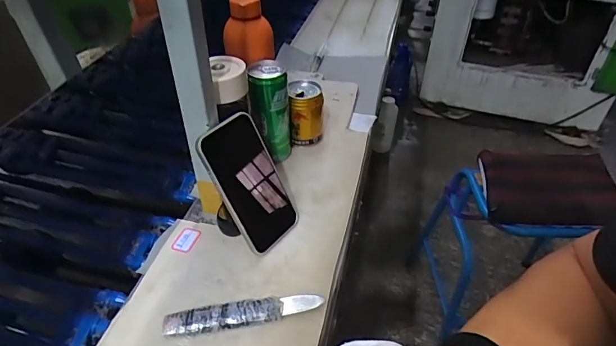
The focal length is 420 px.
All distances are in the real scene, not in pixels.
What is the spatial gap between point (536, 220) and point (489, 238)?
0.594m

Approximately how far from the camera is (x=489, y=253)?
141.9 centimetres

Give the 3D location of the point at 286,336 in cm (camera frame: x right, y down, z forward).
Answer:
(-2.2, 17.0, 43.6)

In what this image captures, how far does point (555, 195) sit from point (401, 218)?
68.4 centimetres

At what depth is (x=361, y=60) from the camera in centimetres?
93.5

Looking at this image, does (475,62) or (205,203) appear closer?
(205,203)

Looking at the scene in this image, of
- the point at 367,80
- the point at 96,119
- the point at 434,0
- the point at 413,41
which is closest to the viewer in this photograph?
the point at 96,119

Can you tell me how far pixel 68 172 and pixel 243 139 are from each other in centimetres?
38.6

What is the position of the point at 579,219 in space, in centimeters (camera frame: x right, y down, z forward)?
(55.5, 9.5, 85.7)

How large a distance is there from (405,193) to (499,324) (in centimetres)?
133.3

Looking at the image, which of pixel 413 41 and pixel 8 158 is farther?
pixel 413 41

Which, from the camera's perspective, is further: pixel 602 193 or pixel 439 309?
pixel 439 309

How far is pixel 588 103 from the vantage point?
69.32 inches

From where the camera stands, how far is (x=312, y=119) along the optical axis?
64.4 cm

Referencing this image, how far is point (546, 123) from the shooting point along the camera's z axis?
186.5cm

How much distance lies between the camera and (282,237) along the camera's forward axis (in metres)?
0.520

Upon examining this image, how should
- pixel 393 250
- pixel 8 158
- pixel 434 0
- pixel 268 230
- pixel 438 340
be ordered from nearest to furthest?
pixel 268 230 → pixel 8 158 → pixel 438 340 → pixel 393 250 → pixel 434 0

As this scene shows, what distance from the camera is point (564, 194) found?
89.4 centimetres

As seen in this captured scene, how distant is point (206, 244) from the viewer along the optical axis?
1.726ft

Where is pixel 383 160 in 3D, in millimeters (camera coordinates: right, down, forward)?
(311, -52, 1737)

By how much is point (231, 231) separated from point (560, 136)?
71.90 inches

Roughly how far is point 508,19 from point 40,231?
172.0 cm

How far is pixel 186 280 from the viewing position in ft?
1.594
